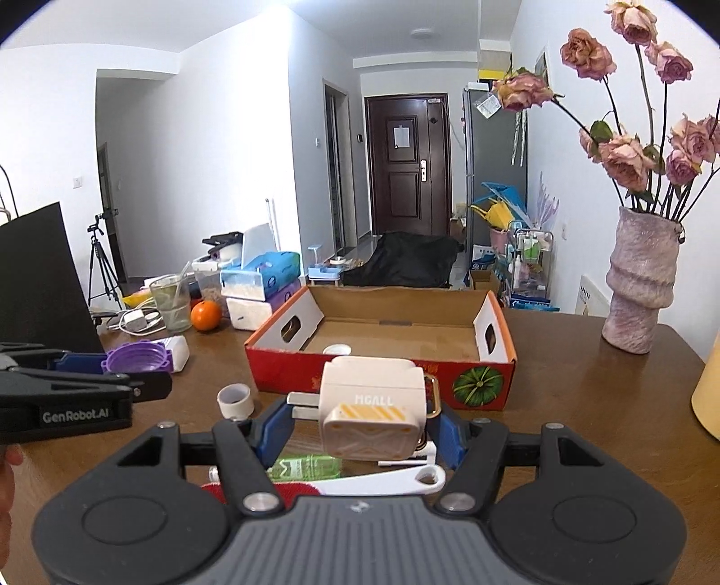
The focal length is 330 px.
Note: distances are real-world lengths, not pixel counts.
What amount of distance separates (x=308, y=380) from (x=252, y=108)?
297.2 cm

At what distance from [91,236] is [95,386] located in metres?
2.678

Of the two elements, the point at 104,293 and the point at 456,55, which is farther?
the point at 456,55

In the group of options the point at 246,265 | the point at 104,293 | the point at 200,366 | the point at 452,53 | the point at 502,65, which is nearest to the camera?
the point at 200,366

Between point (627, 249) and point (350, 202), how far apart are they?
153.71 inches

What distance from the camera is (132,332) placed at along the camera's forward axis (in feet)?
2.025

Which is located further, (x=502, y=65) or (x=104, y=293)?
(x=502, y=65)

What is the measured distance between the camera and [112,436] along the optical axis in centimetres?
34.2

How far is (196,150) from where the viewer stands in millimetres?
2727

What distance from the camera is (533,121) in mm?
2013

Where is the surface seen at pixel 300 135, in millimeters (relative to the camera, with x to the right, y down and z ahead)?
(-549, -1705, 2632)

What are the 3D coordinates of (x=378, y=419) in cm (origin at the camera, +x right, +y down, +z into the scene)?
(0.6, 3.2, 11.2)

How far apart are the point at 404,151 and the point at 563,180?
321.1 cm

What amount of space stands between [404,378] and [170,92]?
400.1 cm

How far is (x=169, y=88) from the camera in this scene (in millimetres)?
2460

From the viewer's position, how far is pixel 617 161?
0.266m

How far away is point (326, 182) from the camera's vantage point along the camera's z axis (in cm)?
332.8

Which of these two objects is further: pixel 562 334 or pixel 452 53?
pixel 452 53

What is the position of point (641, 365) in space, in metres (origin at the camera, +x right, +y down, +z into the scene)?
(0.464, 0.067, 0.409)

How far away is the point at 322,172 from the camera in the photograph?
10.432ft

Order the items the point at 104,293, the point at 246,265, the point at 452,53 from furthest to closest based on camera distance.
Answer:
1. the point at 452,53
2. the point at 104,293
3. the point at 246,265

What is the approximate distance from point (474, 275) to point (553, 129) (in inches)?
47.56

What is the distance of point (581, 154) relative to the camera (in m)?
1.188
